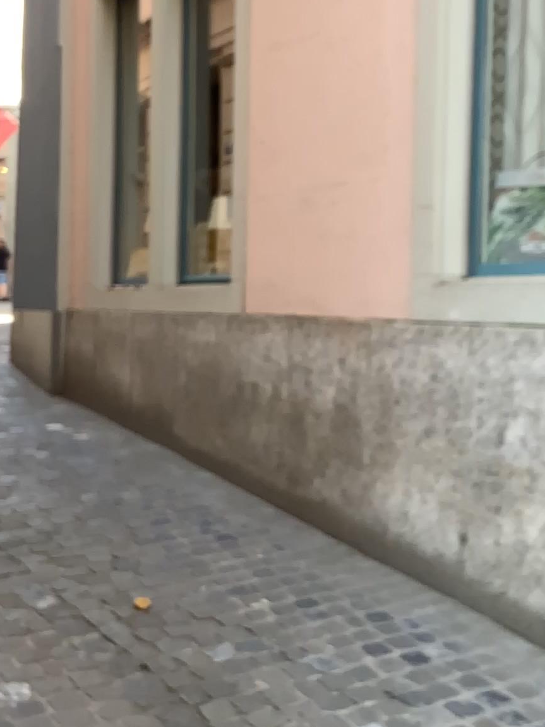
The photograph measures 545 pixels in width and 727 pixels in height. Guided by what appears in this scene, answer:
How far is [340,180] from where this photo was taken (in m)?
4.41

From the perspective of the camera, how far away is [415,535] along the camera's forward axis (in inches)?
153

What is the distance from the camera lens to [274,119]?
15.9 ft

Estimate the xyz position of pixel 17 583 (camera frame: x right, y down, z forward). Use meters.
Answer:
(-0.88, 0.76, 3.62)

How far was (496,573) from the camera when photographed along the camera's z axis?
3509 mm

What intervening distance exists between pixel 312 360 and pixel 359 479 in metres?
0.61

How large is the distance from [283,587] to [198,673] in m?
0.75

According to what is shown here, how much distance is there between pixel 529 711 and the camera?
9.29 ft

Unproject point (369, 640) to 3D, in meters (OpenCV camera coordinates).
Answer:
(0.31, 0.88, 3.28)

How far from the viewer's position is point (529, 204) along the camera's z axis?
12.6ft

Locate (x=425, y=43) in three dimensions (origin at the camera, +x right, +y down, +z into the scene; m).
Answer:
(0.61, -1.27, 3.98)

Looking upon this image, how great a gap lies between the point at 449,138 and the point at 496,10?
527 millimetres

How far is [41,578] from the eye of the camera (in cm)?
368

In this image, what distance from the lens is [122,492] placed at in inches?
190

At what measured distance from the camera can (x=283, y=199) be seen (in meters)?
4.82
